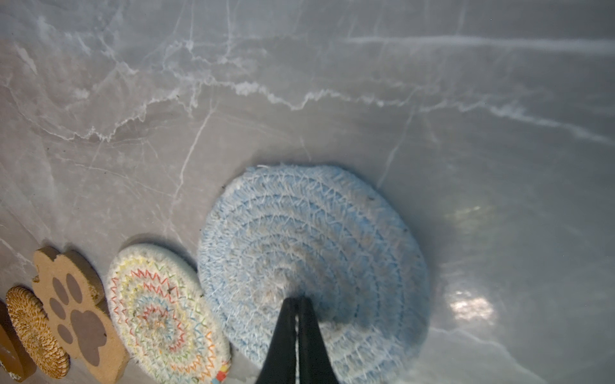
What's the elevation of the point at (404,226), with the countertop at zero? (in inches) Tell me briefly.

Its height is 0.0 inches.

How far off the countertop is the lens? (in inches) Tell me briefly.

The camera is at 3.3 inches.

